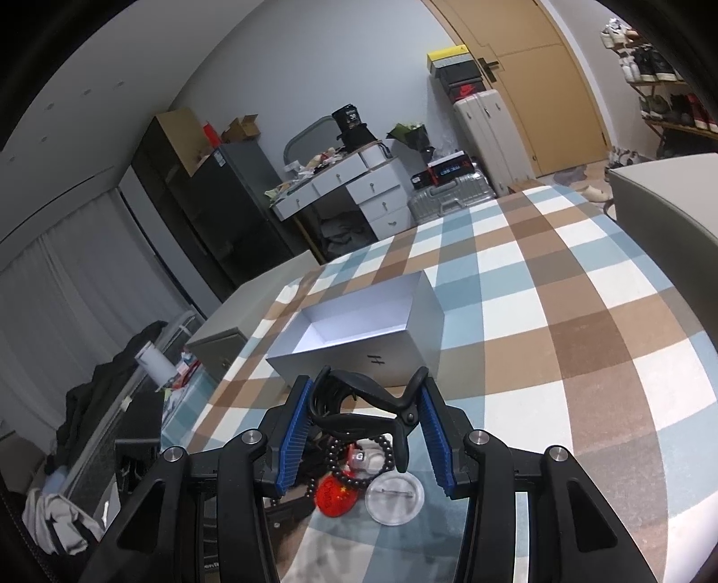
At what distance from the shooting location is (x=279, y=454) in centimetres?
7.0

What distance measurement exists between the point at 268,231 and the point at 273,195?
0.31m

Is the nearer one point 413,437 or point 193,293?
point 413,437

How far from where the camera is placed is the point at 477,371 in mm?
220

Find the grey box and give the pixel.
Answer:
(359,332)

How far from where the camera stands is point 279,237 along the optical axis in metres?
2.06

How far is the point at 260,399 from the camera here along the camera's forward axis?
0.37 metres

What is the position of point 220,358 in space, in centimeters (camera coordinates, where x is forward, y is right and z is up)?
(72.0, -42.9, -13.6)

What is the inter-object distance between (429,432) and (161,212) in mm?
3318

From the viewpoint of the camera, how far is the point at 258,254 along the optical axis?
224.2 cm

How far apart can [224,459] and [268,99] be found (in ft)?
8.75

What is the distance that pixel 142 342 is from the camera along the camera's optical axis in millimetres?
1790

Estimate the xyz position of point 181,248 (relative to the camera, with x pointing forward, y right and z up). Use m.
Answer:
(2.483, -2.027, 0.696)

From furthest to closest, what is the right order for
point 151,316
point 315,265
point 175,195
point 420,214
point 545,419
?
point 151,316
point 175,195
point 420,214
point 315,265
point 545,419

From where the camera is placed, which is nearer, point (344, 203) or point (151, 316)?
point (344, 203)

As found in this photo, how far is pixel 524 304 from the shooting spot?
251 millimetres

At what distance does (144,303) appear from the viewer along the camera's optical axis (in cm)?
264.9

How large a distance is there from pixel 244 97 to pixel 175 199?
120.4 centimetres
